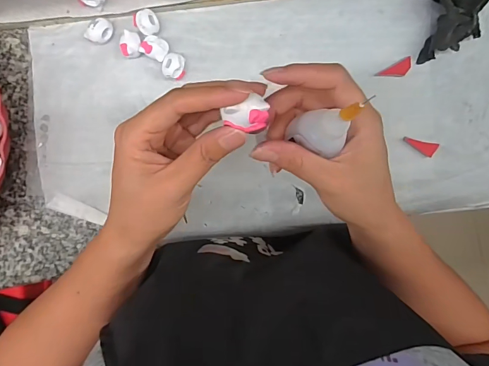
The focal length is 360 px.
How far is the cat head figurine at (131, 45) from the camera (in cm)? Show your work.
Edges: (129, 30), (129, 58)
True span ≈ 2.7 cm
Span in pixels = 58 - 30 = 28 px
Distance from the camera = focal length · true span / span in pixels = 360 · 2.7 / 28 = 34.7 cm
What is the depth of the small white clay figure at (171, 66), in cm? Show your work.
Edges: (173, 52), (173, 79)
True span ≈ 2.6 cm
Span in pixels = 79 - 52 = 27 px
Distance from the camera = focal length · true span / span in pixels = 360 · 2.6 / 27 = 34.7 cm
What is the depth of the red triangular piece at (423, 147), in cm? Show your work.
Edges: (402, 139), (439, 147)
True span ≈ 3.8 cm
Span in pixels = √((439 - 402)² + (147 - 139)²) = 38 px
Distance from the camera = focal length · true span / span in pixels = 360 · 3.8 / 38 = 36.0 cm
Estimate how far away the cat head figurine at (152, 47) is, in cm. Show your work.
Edges: (141, 41), (167, 54)
True span ≈ 2.8 cm
Span in pixels = √((167 - 141)² + (54 - 41)²) = 29 px
Distance from the camera = focal length · true span / span in pixels = 360 · 2.8 / 29 = 34.8 cm
